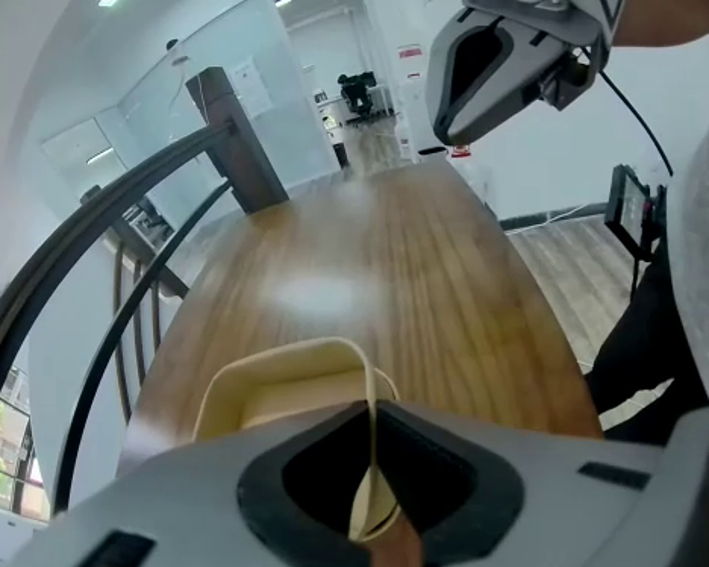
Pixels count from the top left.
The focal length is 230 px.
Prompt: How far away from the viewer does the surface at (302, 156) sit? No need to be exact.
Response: The z-distance from the camera to the surface at (302, 156) is 3036 mm.

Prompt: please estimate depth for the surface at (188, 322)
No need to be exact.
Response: Along the camera's viewing axis, the surface at (188, 322) is 382 mm out.

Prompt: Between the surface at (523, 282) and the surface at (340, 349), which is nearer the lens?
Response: Comparing how far the surface at (340, 349) and the surface at (523, 282) are from the camera, the nearer is the surface at (340, 349).

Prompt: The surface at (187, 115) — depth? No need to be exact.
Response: The surface at (187, 115) sits 2266 mm from the camera.

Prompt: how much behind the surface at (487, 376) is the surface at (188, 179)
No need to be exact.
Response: Measured from the camera, the surface at (188, 179) sits behind the surface at (487, 376) by 2665 mm.

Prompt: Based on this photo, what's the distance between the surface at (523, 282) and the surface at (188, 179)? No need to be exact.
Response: Taking depth into account, the surface at (523, 282) and the surface at (188, 179) are 4017 mm apart.

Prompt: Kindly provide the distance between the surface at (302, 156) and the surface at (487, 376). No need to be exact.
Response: distance from the surface at (302, 156) to the surface at (487, 376) is roughly 3545 mm

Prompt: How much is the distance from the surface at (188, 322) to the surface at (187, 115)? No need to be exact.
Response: Between the surface at (188, 322) and the surface at (187, 115), the distance is 3503 mm.

